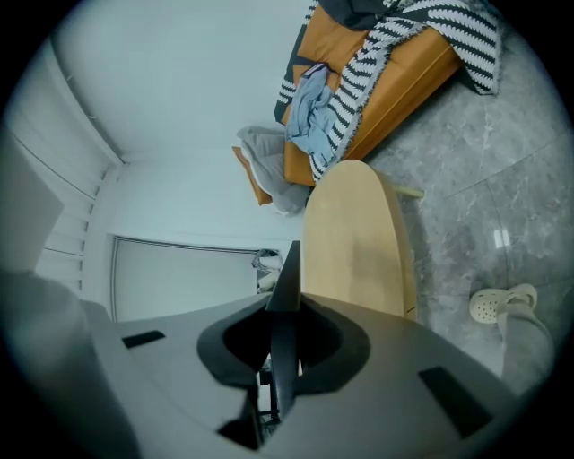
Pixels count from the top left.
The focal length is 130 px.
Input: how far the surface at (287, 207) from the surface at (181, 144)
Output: 1.377 metres
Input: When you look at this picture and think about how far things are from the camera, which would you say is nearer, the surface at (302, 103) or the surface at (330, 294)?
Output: the surface at (330, 294)
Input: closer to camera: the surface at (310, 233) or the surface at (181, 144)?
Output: the surface at (310, 233)
